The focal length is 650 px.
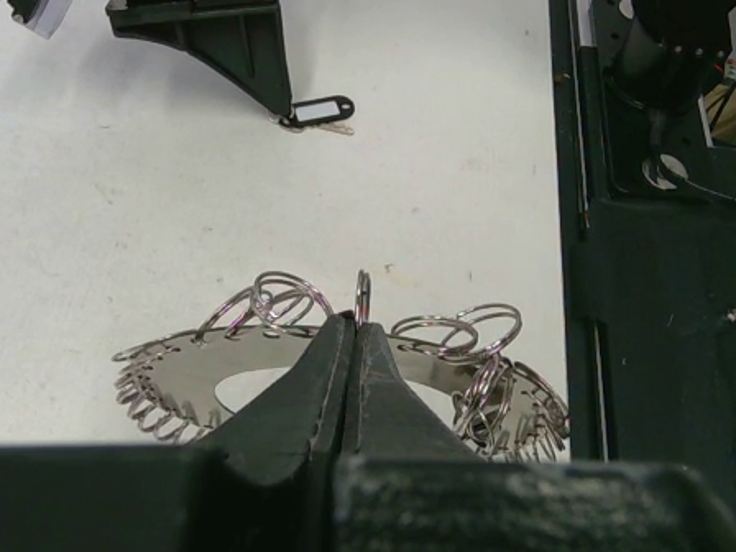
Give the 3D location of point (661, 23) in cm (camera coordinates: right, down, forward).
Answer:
(17.3, -14.9, 37.1)

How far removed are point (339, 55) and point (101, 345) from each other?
10.55 inches

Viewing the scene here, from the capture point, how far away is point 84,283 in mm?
386

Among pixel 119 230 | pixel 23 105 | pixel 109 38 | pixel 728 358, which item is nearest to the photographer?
pixel 728 358

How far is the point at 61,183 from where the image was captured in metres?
0.42

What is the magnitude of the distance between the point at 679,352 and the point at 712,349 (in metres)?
0.02

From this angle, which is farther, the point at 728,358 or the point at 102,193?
the point at 102,193

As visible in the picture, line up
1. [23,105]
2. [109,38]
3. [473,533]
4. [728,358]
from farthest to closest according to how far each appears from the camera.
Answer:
1. [109,38]
2. [23,105]
3. [728,358]
4. [473,533]

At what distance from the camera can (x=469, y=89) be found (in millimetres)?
467

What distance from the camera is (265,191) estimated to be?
1.381 feet

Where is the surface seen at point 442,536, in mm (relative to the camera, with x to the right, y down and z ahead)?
(4, 13, 31)

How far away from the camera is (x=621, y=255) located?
0.40 m

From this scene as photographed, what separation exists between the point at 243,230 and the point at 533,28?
0.28 m

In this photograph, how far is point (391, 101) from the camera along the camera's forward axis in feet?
1.51

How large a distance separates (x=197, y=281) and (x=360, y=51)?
220 mm

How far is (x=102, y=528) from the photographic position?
0.03 metres

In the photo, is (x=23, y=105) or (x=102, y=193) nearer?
(x=102, y=193)

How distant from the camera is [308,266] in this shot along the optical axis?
39.4 cm

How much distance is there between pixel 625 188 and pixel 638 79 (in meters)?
0.08

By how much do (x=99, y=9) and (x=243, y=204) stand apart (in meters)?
0.23

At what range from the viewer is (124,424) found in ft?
1.14

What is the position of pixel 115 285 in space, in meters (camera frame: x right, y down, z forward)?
(-0.150, 0.005, 0.387)
